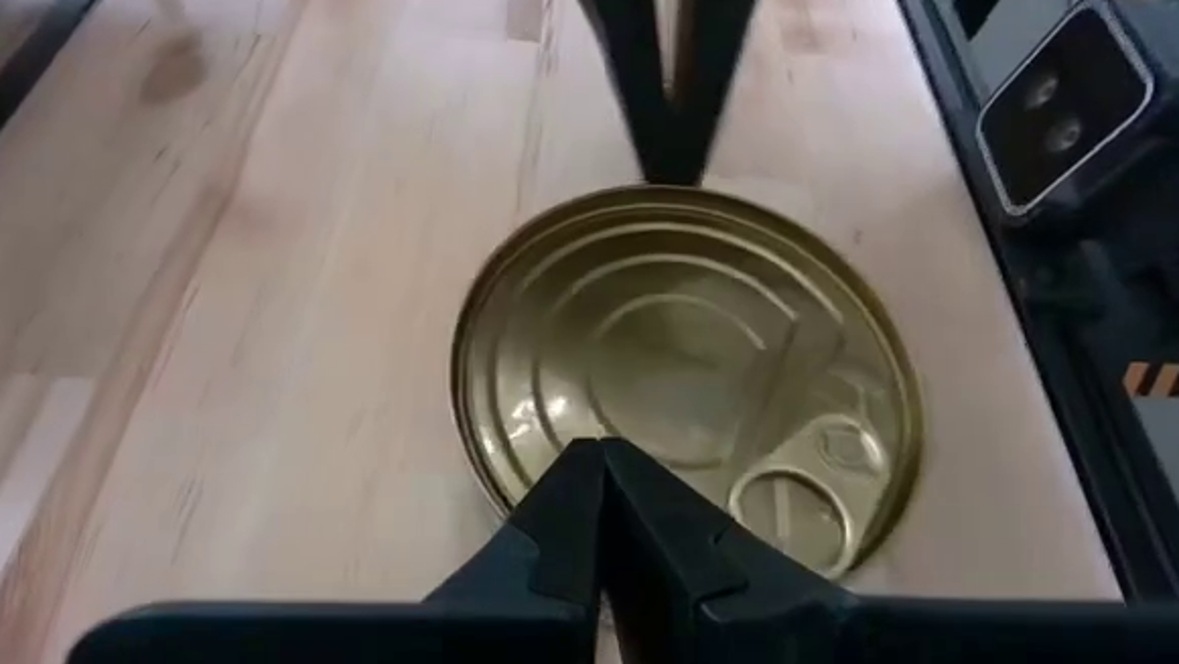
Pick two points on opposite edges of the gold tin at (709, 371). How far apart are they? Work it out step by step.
Actual size ≈ 8.0 cm
Edge pixels: (460, 322), (922, 414)
Size in the image = √((922 − 460)² + (414 − 322)²) = 471 px
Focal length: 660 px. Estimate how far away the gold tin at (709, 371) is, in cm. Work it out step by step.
Depth = focal length × actual size / size in the image = 660 × 8.0 / 471 = 11.2 cm
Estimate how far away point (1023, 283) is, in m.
0.171
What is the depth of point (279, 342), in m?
0.148
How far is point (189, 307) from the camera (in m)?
0.151
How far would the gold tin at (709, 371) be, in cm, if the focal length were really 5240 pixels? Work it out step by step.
Depth = focal length × actual size / size in the image = 5240 × 8.0 / 471 = 89.0 cm
